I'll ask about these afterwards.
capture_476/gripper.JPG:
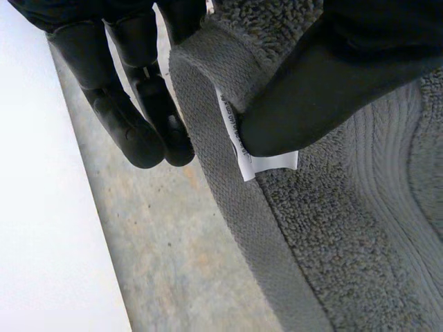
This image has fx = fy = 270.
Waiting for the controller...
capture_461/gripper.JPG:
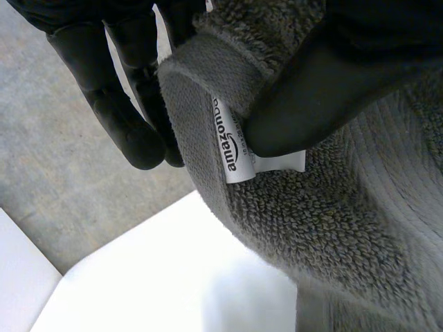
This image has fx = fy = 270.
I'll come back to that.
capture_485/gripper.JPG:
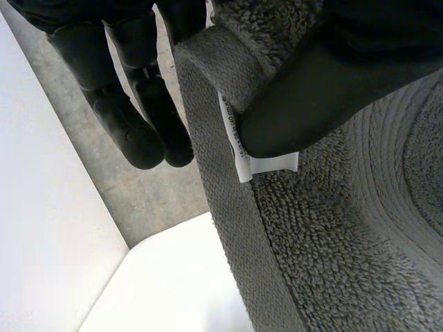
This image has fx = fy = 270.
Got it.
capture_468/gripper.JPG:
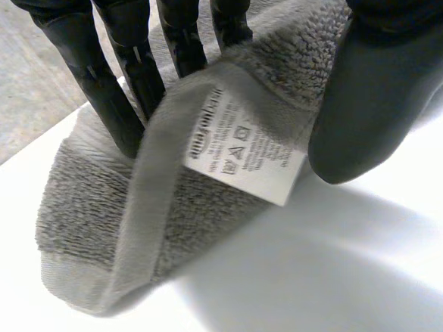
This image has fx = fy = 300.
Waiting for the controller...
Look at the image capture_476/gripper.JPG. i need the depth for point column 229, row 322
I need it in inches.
19.1
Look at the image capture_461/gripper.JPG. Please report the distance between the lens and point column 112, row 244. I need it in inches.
22.0
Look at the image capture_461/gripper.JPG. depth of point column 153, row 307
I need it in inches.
12.5
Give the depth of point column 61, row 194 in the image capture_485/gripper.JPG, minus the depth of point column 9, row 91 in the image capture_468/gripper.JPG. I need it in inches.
-3.4
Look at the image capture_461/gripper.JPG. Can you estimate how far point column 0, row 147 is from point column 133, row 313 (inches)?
16.3
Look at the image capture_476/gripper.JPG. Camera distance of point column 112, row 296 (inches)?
19.9
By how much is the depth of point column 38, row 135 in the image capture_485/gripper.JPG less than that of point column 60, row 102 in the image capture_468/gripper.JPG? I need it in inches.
5.1
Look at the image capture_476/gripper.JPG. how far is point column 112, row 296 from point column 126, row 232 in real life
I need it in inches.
4.8
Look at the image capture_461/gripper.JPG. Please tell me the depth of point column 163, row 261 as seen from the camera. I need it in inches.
15.7
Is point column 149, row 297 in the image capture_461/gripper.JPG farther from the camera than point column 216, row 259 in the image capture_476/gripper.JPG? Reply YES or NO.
NO
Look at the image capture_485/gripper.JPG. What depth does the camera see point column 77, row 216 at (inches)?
18.9
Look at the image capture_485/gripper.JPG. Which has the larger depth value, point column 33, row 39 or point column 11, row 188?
point column 33, row 39
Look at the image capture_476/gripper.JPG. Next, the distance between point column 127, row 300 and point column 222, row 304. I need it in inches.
7.3
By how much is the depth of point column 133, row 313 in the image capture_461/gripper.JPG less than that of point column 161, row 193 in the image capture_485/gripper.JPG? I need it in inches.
10.8
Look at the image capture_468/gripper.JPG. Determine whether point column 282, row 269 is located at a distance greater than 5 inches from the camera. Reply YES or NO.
YES
